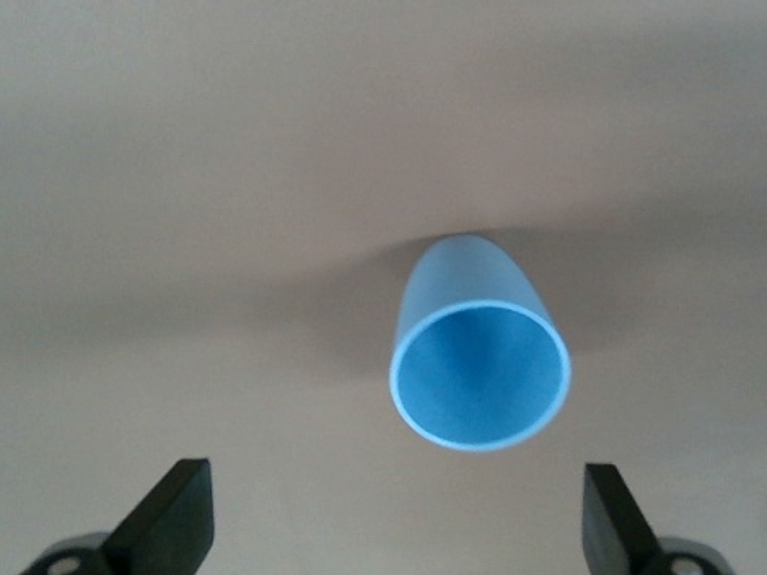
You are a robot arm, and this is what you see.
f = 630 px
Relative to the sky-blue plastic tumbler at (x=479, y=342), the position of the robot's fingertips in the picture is lower.
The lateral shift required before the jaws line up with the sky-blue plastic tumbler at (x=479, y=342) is 3.2 cm right.
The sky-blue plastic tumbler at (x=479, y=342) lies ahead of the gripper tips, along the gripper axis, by 19.6 cm.
